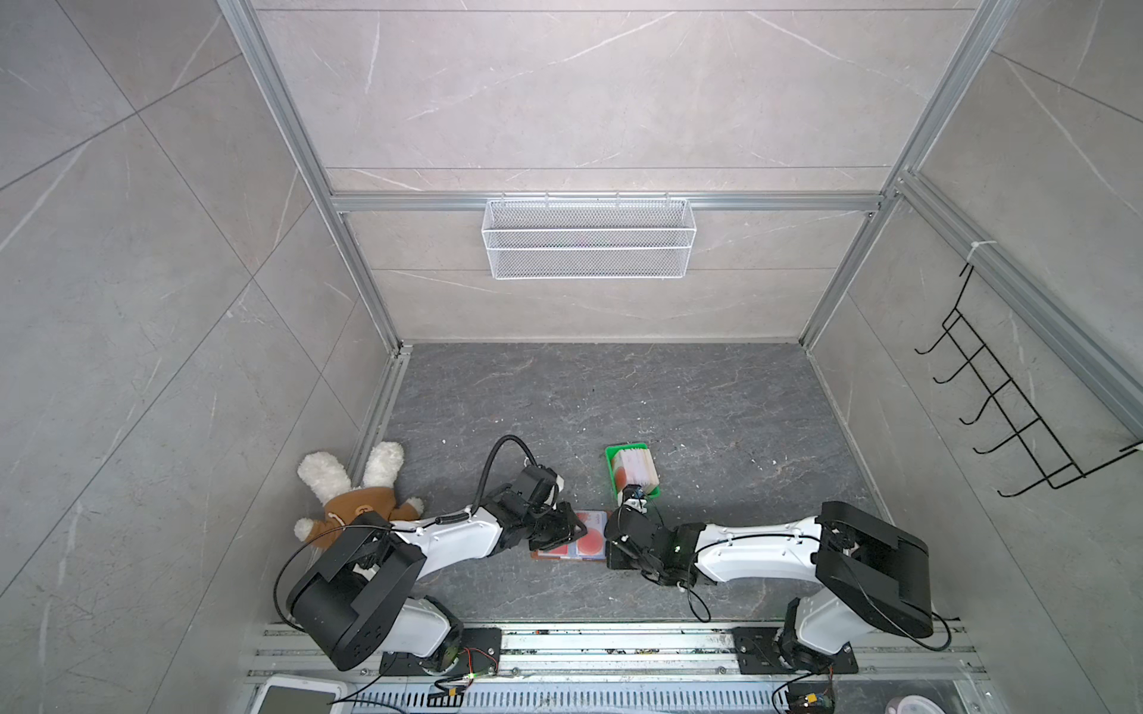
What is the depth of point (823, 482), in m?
0.963
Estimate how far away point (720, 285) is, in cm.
112.2
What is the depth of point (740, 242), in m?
1.031
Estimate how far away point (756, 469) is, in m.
0.989
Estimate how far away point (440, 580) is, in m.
0.831
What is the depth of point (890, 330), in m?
0.961
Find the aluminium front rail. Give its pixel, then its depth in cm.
(528, 652), 76.3 cm
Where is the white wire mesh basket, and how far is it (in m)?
(518, 247), 0.956 m
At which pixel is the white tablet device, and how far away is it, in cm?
(280, 693), 67.3 cm
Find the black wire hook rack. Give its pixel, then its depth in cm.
(1059, 466), 59.1 cm
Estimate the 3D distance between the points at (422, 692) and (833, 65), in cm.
128.4
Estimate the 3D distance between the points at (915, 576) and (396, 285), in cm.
114.8
